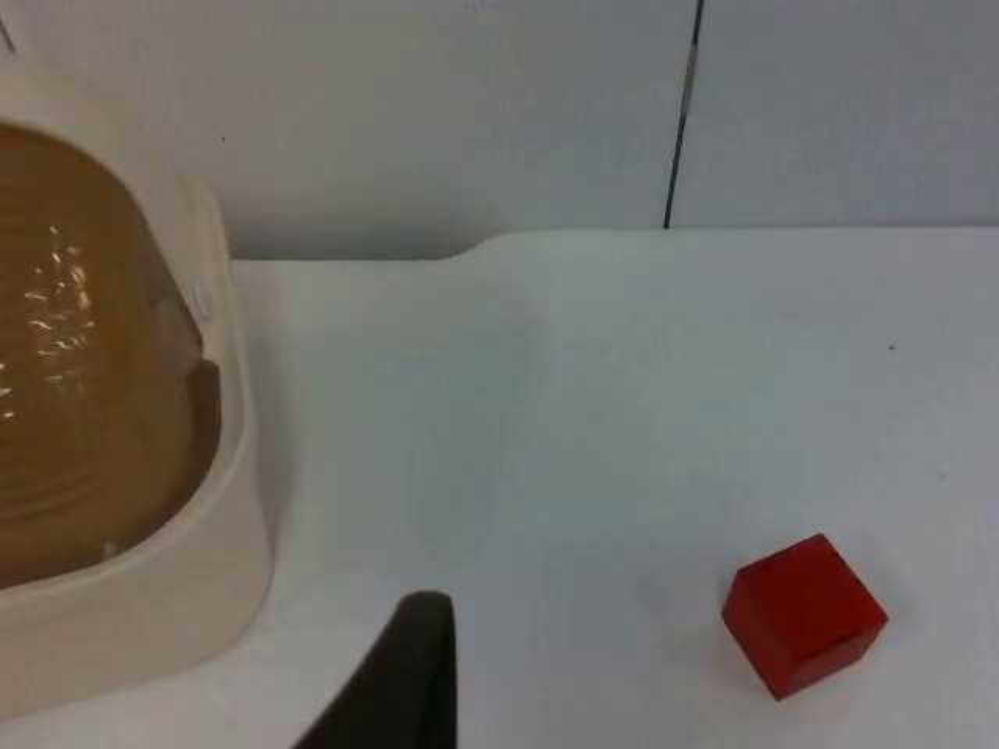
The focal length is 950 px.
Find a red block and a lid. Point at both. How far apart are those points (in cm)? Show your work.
Red block: at (801, 614), depth ≈ 43.8 cm
Lid: at (77, 359), depth ≈ 35.6 cm
Offset across the image ≈ 31.6 cm
Depth offset = 43.8 - 35.6 = 8.2 cm
Distance = √(offset across the image² + depth offset²) = √(31.6² + 8.2²) = 32.6 cm
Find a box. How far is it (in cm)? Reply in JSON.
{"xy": [141, 595], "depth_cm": 39.6}
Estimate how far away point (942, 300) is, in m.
0.632
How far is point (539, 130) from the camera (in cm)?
61.7
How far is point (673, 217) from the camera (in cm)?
67.6
